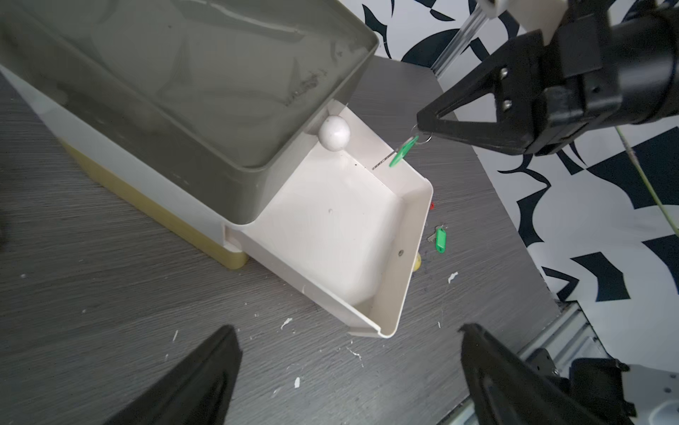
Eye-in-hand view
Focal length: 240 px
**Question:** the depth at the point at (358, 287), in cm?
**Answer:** ~27.7 centimeters

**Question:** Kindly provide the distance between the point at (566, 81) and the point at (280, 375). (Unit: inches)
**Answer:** ~13.5 inches

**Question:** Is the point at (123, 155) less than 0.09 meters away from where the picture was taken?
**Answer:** no

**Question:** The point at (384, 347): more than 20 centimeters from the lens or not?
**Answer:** yes

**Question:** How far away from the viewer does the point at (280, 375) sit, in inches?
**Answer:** ~10.5 inches

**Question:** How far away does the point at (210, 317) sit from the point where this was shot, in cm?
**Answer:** ~26.1 centimeters

